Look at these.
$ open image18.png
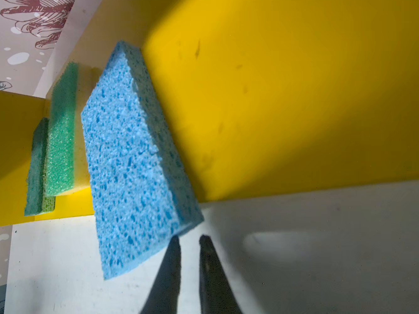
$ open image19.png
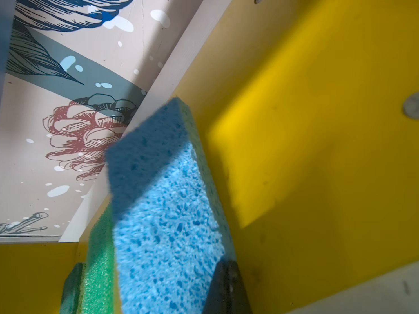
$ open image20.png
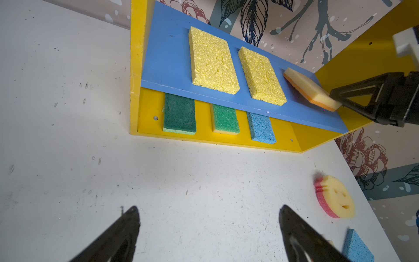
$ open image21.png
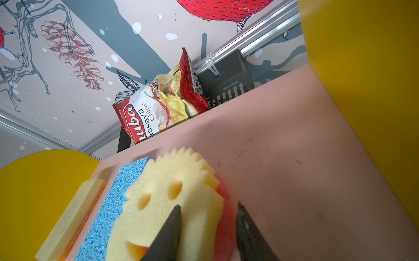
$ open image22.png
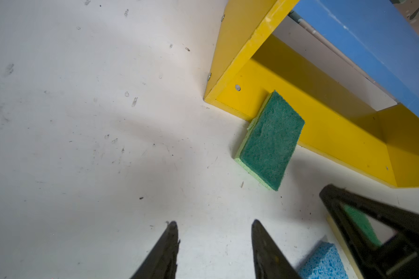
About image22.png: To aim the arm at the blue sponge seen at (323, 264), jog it 6 inches to the right and 6 inches down.
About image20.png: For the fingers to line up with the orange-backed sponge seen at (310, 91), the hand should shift 8 inches to the right.
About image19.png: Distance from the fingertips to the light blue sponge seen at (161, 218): 2 inches.
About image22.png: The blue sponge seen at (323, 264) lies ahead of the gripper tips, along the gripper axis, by 2 inches.
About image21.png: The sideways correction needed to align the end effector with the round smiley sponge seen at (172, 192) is 1 inch to the left.
